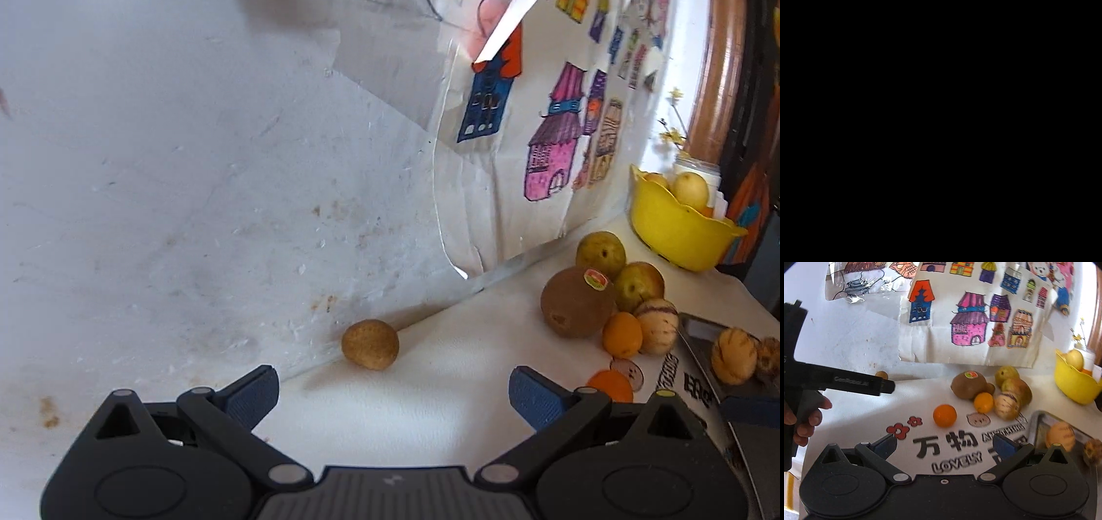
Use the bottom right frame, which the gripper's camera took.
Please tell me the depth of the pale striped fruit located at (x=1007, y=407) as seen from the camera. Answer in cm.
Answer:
21.1 centimetres
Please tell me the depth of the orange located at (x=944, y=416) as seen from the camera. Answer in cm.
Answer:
20.2 centimetres
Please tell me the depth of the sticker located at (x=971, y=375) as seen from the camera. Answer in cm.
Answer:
24.6 centimetres
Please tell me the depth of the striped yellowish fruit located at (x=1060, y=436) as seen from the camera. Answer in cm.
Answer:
16.0 centimetres
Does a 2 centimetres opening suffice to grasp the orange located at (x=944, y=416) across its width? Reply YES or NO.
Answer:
NO
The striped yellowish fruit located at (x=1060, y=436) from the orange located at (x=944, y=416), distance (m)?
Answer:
0.174 metres
